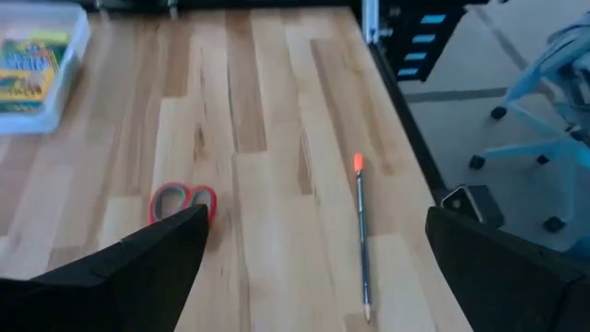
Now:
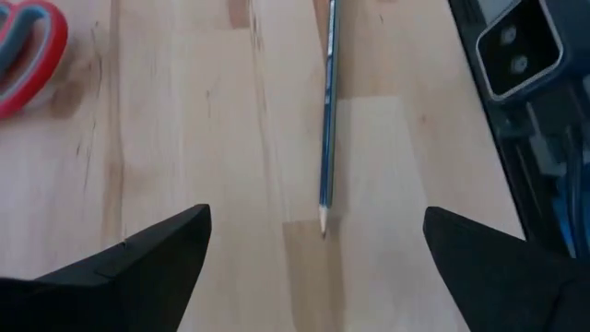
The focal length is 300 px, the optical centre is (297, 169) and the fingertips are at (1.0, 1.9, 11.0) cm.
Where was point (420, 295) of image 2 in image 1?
out of view
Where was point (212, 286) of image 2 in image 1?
out of view
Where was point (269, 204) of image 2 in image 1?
[334, 303]
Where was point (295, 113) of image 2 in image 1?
[344, 248]
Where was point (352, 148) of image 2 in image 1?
[379, 268]
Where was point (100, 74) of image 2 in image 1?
[230, 224]
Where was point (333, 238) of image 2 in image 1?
[374, 324]
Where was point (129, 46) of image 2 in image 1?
[245, 206]
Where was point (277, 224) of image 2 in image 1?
[340, 316]
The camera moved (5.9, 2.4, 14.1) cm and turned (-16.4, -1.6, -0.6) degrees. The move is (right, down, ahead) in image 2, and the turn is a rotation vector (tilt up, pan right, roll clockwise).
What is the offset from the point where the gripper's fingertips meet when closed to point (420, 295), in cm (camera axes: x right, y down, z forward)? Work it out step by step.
Same point in image 1: out of view, so can't triangulate
Estimated depth ≈ 16.0 cm
Right of the camera ≈ 6.7 cm
Down from the camera ≈ 6.8 cm
Offset = (right, down, depth) - fingertips = (6.7, 6.8, 16.0) - (1.0, 1.9, 11.0) = (5.7, 4.9, 5.0) cm
Between the fingers? no
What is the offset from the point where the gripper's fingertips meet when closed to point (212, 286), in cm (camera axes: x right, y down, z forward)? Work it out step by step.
Same point in image 1: out of view, so can't triangulate
Estimated depth ≈ 15.6 cm
Right of the camera = (x - centre x) · depth / focal length = (212 - 297) · 15.6 / 300 = -4.4 cm
Down from the camera = (y - centre y) · depth / focal length = (286 - 169) · 15.6 / 300 = 6.1 cm
Offset = (right, down, depth) - fingertips = (-4.4, 6.1, 15.6) - (1.0, 1.9, 11.0) = (-5.4, 4.2, 4.6) cm
Between the fingers? no
